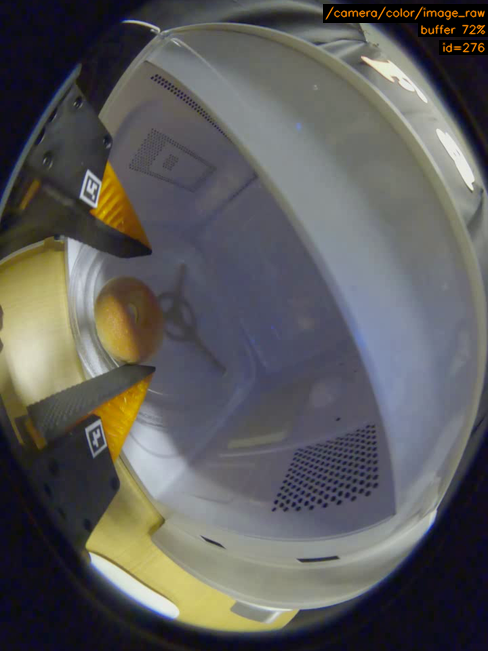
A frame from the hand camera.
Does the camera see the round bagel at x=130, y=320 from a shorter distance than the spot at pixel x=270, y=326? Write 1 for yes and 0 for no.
1

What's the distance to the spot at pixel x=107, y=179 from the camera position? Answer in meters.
around 0.063m

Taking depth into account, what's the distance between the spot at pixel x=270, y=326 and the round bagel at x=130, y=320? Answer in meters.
around 0.218m

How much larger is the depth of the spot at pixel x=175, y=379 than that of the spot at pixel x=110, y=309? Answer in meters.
around 0.071m

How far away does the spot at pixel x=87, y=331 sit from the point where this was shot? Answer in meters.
around 0.134m

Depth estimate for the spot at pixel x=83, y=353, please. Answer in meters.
around 0.129m

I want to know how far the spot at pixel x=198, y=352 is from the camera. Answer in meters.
around 0.236m

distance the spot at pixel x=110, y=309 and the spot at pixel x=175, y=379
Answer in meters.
around 0.099m

